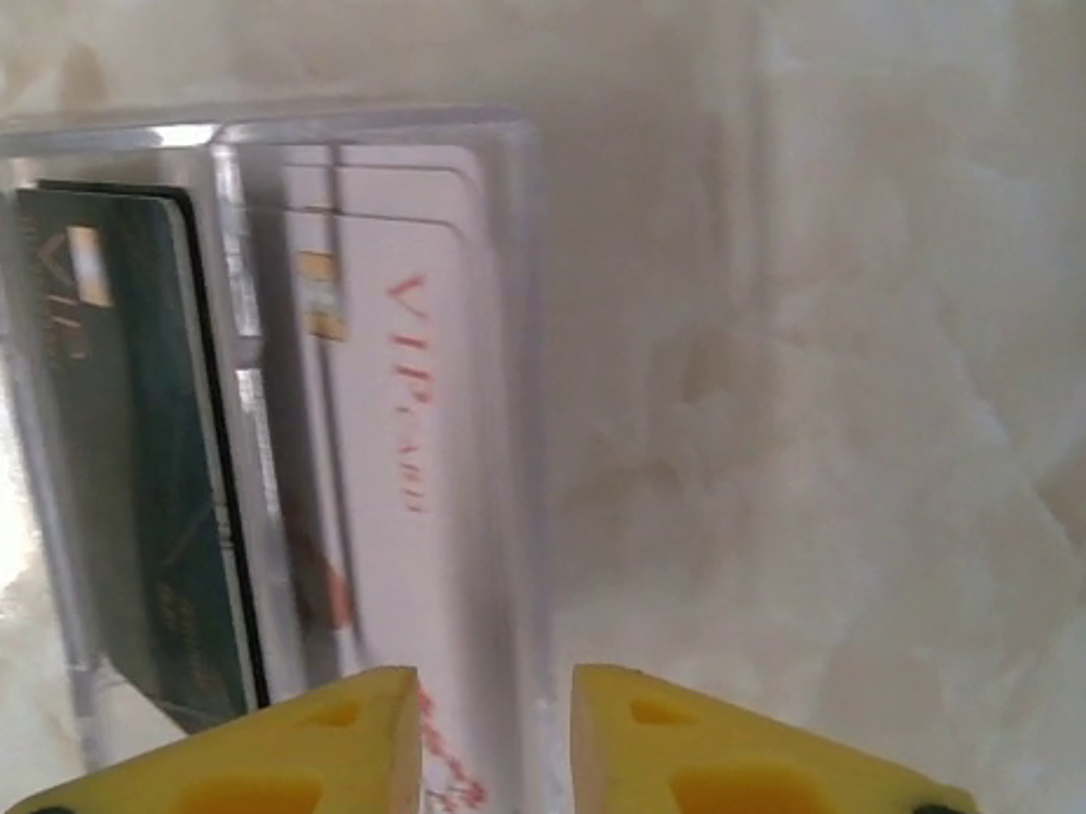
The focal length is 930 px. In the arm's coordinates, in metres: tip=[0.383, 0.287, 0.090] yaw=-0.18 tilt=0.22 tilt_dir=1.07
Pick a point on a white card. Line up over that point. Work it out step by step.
White card: at (423, 444)
Going straight down, the gripper lands at: (486, 619)
Error right in the image ≈ -0.007 m
Error up in the image ≈ 0.020 m
Image right, in the arm's axes = (cos(yaw), sin(yaw)) = (cos(-0.18), sin(-0.18)) = (0.984, -0.179)
Image up, in the arm's axes = (-sin(yaw), cos(yaw)) = (0.179, 0.984)
Move = error right * image right + error up * image up = -0.007 * (0.984, -0.179) + 0.020 * (0.179, 0.984) = (-0.003, 0.021) m
Target = tip + move = (0.383, 0.287) + (-0.003, 0.021) = (0.380, 0.308) m
Distance to move = sqrt((-0.003)^2 + 0.021^2) = 0.021 m
Already lined up (within 0.02 m)? 0.021 >= 0.02, so no
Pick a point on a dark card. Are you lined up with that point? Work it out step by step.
Dark card: at (141, 470)
Going straight down, the gripper lands at: (486, 619)
Error right in the image ≈ -0.046 m
Error up in the image ≈ 0.012 m
Image right, in the arm's axes = (cos(yaw), sin(yaw)) = (cos(-0.18), sin(-0.18)) = (0.984, -0.179)
Image up, in the arm's axes = (-sin(yaw), cos(yaw)) = (0.179, 0.984)
Move = error right * image right + error up * image up = -0.046 * (0.984, -0.179) + 0.012 * (0.179, 0.984) = (-0.043, 0.020) m
Target = tip + move = (0.383, 0.287) + (-0.043, 0.020) = (0.340, 0.307) m
Distance to move = sqrt((-0.043)^2 + 0.020^2) = 0.047 m
Lined up (within 0.02 m)? 0.047 >= 0.02, so no
